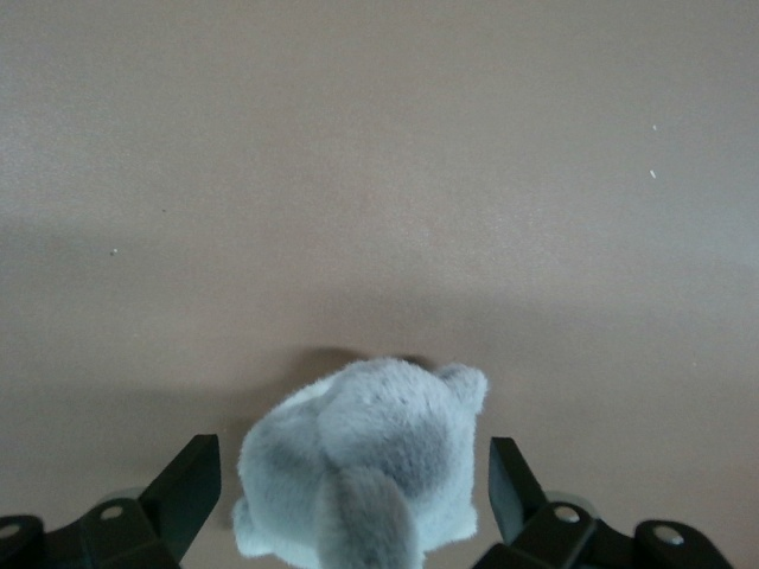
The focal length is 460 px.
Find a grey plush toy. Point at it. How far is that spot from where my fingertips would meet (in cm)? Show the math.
Where the fingertips would meet: pixel (354, 463), depth ≈ 16.4 cm
Grey plush toy: pixel (362, 462), depth ≈ 14.0 cm
Forward = object depth − fingertip depth = 14.0 − 16.4 = -2.4 cm
Right of the fingertips ≈ 0.4 cm
Down from the fingertips ≈ -0.9 cm
Distance = √(forward² + right² + down²) = √((-2.4)² + 0.4² + (-0.9)²) = 2.6 cm
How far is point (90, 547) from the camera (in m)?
0.095
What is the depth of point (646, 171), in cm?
24.5
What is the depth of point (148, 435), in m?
0.192
